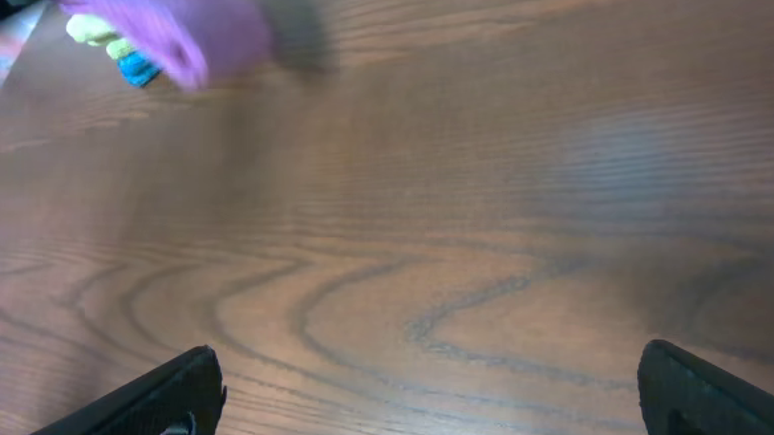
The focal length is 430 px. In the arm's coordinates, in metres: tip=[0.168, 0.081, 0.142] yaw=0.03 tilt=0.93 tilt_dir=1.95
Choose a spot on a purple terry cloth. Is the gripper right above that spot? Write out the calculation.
Purple terry cloth: at (190, 23)
Where the gripper would land: (546, 397)
Gap right in the image ≈ -0.190 m
Gap up in the image ≈ 0.234 m
Image right, in the arm's axes = (cos(yaw), sin(yaw)) = (cos(0.03), sin(0.03)) = (1.000, 0.030)
Image up, in the arm's axes = (-sin(yaw), cos(yaw)) = (-0.030, 1.000)
Move = gap right × image right + gap up × image up = -0.190 × (1.000, 0.030) + 0.234 × (-0.030, 1.000) = (-0.197, 0.228) m
New position = tip + move = (0.168, 0.081) + (-0.197, 0.228) = (-0.029, 0.309) m
Distance to move = √((-0.197)² + 0.228²) = 0.301 m
Lined up (within 0.02 m)? 0.301 ≥ 0.02, so no
